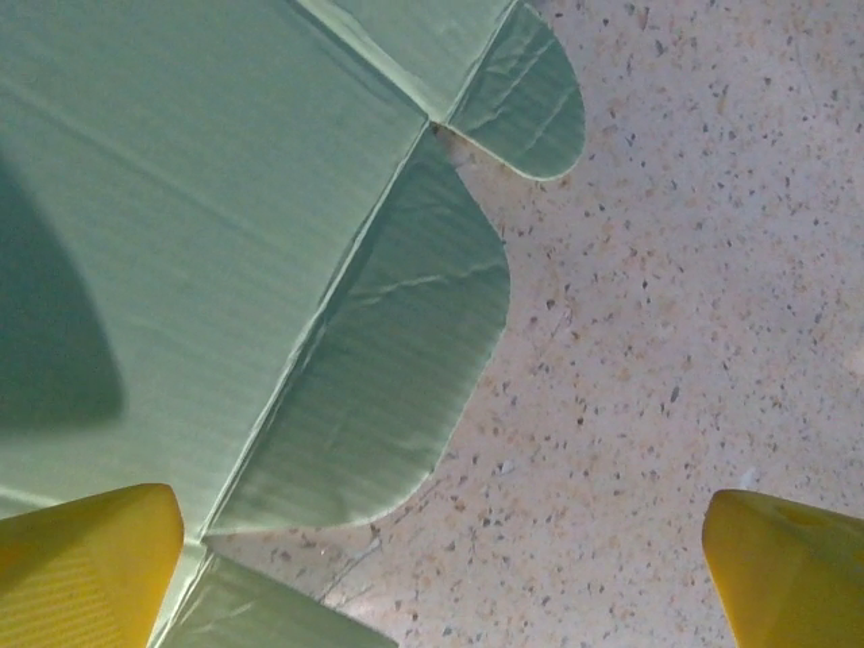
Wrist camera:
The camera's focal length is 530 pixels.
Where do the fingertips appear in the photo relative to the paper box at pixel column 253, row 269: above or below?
Below.
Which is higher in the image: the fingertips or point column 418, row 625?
The fingertips.
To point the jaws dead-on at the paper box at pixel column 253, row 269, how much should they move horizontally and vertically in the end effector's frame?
3.8 cm left; 3.4 cm up.
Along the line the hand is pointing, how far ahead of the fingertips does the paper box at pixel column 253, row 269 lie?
3.1 cm.
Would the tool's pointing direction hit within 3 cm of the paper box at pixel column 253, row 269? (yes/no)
No
